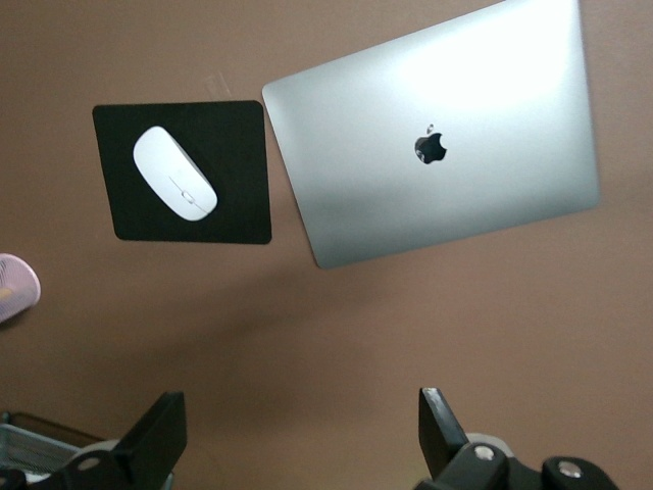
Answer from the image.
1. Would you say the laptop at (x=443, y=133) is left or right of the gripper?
right
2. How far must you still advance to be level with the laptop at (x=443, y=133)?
249 mm
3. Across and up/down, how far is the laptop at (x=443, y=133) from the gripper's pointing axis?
125 mm right and 158 mm up
